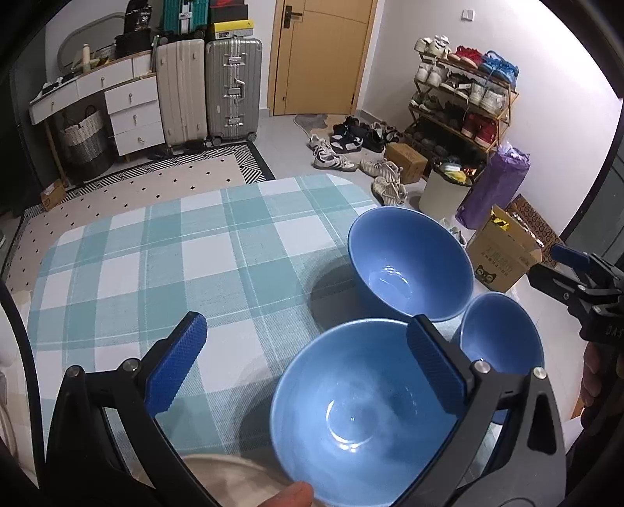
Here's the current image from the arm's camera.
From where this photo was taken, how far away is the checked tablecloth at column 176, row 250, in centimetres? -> Looking through the camera, the checked tablecloth at column 176, row 250 is about 37.4 cm away.
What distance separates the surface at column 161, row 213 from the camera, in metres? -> The range from the camera to the surface at column 161, row 213 is 0.429 m.
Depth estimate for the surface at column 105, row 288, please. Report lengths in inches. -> Looking through the camera, the surface at column 105, row 288 is about 11.6 in away.
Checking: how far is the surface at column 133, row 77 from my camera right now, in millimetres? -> Along the camera's viewing axis, the surface at column 133, row 77 is 1018 mm out.
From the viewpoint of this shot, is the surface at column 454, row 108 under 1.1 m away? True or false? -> False
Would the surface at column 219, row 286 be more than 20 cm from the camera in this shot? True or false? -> True
